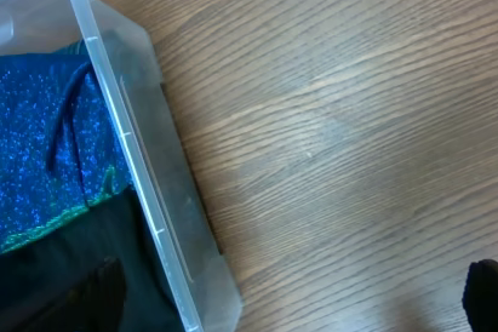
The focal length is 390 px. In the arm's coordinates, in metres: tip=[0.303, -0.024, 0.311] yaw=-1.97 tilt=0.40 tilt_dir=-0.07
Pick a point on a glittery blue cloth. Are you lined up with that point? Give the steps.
Glittery blue cloth: at (19, 161)
Going straight down, the gripper lands at: (337, 152)
Error right in the picture ≈ -0.270 m
Error up in the picture ≈ -0.002 m
Picture right, in the arm's axes = (cos(yaw), sin(yaw)) = (cos(-1.97), sin(-1.97)) = (-0.389, -0.921)
Picture up, in the arm's axes = (-sin(yaw), cos(yaw)) = (0.921, -0.389)
Move = error right × picture right + error up × picture up = -0.270 × (-0.389, -0.921) + (-0.002) × (0.921, -0.389) = (0.103, 0.249) m
Target = tip + move = (0.303, -0.024) + (0.103, 0.249) = (0.406, 0.225) m
Distance to move = √(0.103² + 0.249²) = 0.269 m
Lined up (within 0.02 m)? 0.269 ≥ 0.02, so no
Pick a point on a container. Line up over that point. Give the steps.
Container: at (35, 11)
Going straight down, the gripper lands at: (337, 152)
Error right in the picture ≈ -0.276 m
Error up in the picture ≈ 0.133 m
Picture right, in the arm's axes = (cos(yaw), sin(yaw)) = (cos(-1.97), sin(-1.97)) = (-0.389, -0.921)
Picture up, in the arm's axes = (-sin(yaw), cos(yaw)) = (0.921, -0.389)
Move = error right × picture right + error up × picture up = -0.276 × (-0.389, -0.921) + 0.133 × (0.921, -0.389) = (0.230, 0.202) m
Target = tip + move = (0.303, -0.024) + (0.230, 0.202) = (0.533, 0.178) m
Distance to move = √(0.230² + 0.202²) = 0.306 m
Lined up already (within 0.02 m)? 0.306 ≥ 0.02, so no
